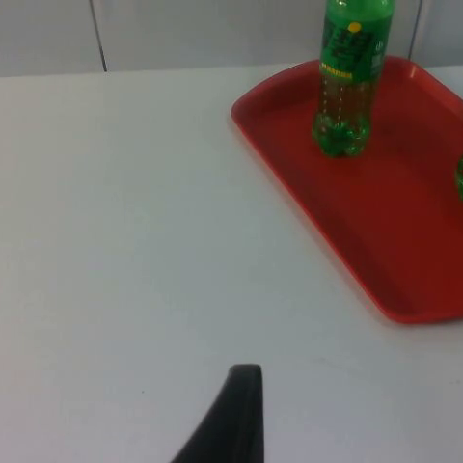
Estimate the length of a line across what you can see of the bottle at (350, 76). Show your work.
True size ≈ 5.4 cm
Edges: (321, 73), (377, 80)
Apparent size = sqrt((377 - 321)^2 + (80 - 73)^2) = 56 px
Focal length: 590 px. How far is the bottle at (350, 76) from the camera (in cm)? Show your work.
Depth = focal length * true size / apparent size = 590 * 5.4 / 56 = 56.9 cm
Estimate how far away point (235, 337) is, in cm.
47.7
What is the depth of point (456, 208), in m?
0.583
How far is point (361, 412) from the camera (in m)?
0.436
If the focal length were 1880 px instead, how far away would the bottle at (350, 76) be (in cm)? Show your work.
Depth = focal length * true size / apparent size = 1880 * 5.4 / 56 = 181.3 cm
